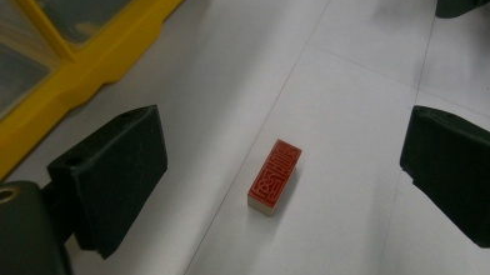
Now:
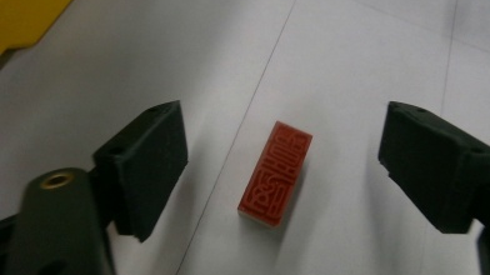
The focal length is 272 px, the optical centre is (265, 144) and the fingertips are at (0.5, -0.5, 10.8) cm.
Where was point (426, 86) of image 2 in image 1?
[396, 123]
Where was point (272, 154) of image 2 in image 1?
[273, 160]
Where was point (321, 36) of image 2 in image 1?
[317, 83]
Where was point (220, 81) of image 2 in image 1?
[241, 112]
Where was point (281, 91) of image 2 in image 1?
[284, 120]
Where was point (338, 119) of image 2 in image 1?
[325, 142]
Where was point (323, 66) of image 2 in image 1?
[316, 104]
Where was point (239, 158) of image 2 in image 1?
[251, 165]
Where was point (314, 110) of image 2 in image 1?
[307, 135]
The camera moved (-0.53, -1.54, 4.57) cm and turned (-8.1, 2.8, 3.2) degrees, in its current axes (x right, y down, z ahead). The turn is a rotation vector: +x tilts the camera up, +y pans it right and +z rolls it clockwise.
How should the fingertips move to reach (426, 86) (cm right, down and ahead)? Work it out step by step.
Same point in image 1: (396, 123)
Lens distortion: small
Corrected for the turn = (396, 123) rotated by (8.1, -2.8, -3.2) degrees = (380, 78)
Shift in x = 380 - 426 = -46 px
Pixels from centre = 380 - 265 = 115 px
Depth = (focal length · move right - pixels from centre · move ahead) / shift = (272 · (-0.53) - 115 · 4.57) / (-46) = (-144.16 - 525.55) / (-46) = -669.71 / (-46) = 14.6 cm
Right of the camera ≈ 8.8 cm
Down from the camera ≈ -3.1 cm
Offset = (right, down, depth) - fingertips = (8.8, -3.1, 14.6) - (0.5, -0.5, 10.8) = (8.3, -2.6, 3.8) cm
If I closed now, would that point be between the fingertips? no
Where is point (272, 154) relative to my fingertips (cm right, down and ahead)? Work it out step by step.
Same point in image 1: (273, 160)
Lens distortion: small
Corrected for the turn = (273, 160) rotated by (8.1, -2.8, -3.2) degrees = (259, 121)
Shift in y = 121 - 154 = -33 px
Pixels from centre = 121 - 144 = -23 px
Depth = (focal length · move down - pixels from centre · move ahead) / shift = (272 · (-1.54) - (-23) · 4.57) / (-33) = (-418.88 - (-105.11)) / (-33) = -313.77 / (-33) = 9.5 cm
Right of the camera = (x - centre x) · depth / focal length = (272 - 265) · 9.5 / 272 = 0.2 cm
Down from the camera = (y - centre y) · depth / focal length = (154 - 144) · 9.5 / 272 = 0.3 cm
Offset = (right, down, depth) - fingertips = (0.2, 0.3, 9.5) - (0.5, -0.5, 10.8) = (-0.3, 0.8, -1.3) cm
If I closed now, would that point be between the fingertips? yes
